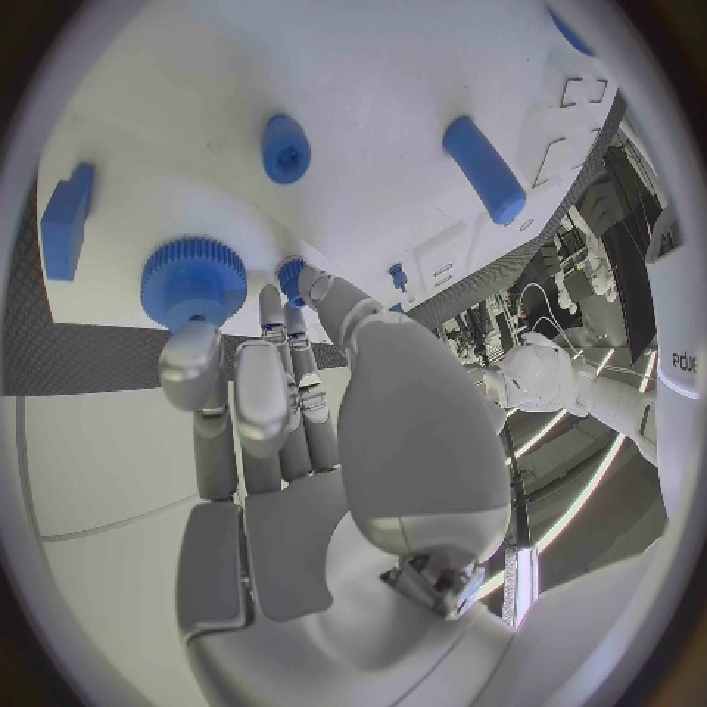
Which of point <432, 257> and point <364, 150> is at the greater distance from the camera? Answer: point <432, 257>
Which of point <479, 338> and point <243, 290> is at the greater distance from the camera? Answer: point <479, 338>
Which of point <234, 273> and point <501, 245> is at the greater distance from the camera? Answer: point <501, 245>
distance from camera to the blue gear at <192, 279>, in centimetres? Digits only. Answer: 7.6
